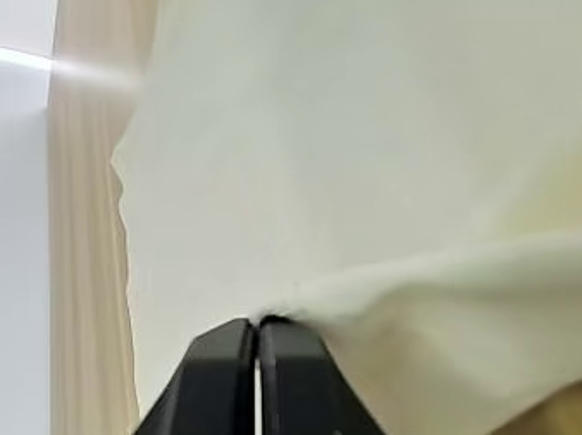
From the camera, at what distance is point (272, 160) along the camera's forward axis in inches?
8.28

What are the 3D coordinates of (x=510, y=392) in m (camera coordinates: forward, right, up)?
(0.099, 0.041, -0.033)

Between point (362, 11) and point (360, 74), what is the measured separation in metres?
0.024

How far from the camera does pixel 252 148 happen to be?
22.6 cm

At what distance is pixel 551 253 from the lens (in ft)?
0.313

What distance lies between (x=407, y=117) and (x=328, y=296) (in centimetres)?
9.3

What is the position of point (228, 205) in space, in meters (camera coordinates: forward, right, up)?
(0.227, -0.028, 0.005)

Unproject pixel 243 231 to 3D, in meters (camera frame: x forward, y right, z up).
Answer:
(0.212, -0.020, -0.006)

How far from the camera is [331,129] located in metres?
0.202

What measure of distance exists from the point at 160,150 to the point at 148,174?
0.063ft

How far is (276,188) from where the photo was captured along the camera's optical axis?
19.9 cm

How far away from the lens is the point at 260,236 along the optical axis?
0.662ft

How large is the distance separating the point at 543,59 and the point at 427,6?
0.047m

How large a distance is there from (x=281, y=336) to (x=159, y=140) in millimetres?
276

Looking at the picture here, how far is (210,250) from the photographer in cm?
23.5

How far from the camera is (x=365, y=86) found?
192 millimetres

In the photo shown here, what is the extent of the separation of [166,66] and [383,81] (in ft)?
0.678

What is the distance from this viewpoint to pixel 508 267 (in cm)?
9.7
